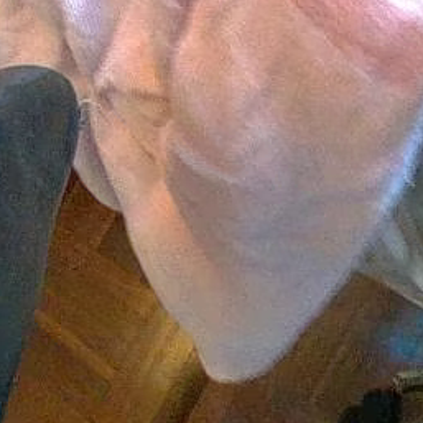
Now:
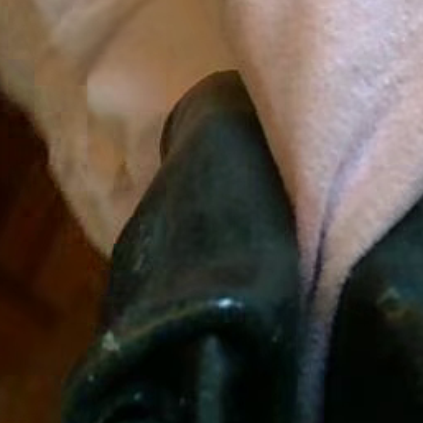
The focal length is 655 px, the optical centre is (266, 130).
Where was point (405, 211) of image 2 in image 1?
moved
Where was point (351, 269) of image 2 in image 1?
moved
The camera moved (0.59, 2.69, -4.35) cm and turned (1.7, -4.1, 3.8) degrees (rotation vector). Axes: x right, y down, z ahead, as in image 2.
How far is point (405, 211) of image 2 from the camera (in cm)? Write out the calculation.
In image 1: it moved, so can't triangulate
Depth by eye ≈ 5.7 cm
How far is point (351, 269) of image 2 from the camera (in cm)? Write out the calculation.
In image 1: it moved, so can't triangulate
Depth by eye ≈ 5.7 cm
